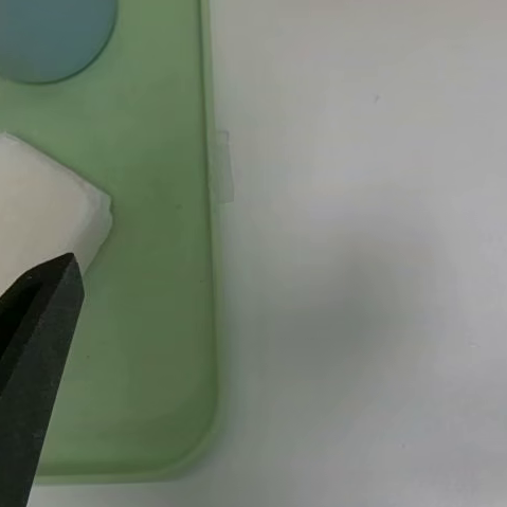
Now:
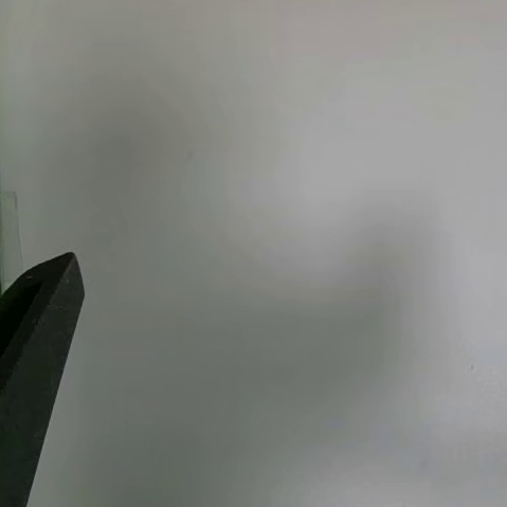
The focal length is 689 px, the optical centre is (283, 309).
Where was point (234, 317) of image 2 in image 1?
[418, 234]
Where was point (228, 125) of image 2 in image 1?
[411, 72]
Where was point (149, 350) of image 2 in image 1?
[344, 262]
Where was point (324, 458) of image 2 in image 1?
[497, 355]
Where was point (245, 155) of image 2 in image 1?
[426, 97]
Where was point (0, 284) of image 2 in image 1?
[216, 207]
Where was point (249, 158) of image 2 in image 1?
[430, 100]
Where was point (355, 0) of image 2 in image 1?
out of view
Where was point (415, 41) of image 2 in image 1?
out of view
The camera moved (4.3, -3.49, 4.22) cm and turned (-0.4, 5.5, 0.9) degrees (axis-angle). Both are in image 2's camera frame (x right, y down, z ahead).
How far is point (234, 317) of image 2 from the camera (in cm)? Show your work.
Match in image 1: (418, 234)
Lens distortion: small
Without the rotation = (418, 234) rotated by (0.4, -5.5, -0.9) degrees = (349, 229)
Shift in x = 349 − 234 = 115 px
Pixels from centre = 349 − 283 = 66 px
Depth = (focal length × move right − pixels from centre × move ahead) ÷ shift = (689 × 4.3 − 66 × 4.22) ÷ 115 = (2962.7 − 278.52) ÷ 115 = 2684.18 ÷ 115 = 23.3 cm
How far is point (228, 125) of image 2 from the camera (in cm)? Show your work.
Match in image 1: (411, 72)
Lens distortion: small
Without the rotation = (411, 72) rotated by (0.4, -5.5, -0.9) degrees = (340, 68)
Shift in x = 340 − 228 = 112 px
Pixels from centre = 340 − 283 = 57 px
Depth = (focal length × move right − pixels from centre × move ahead) ÷ shift = (689 × 4.3 − 57 × 4.22) ÷ 112 = (2962.7 − 240.54) ÷ 112 = 2722.16 ÷ 112 = 24.3 cm
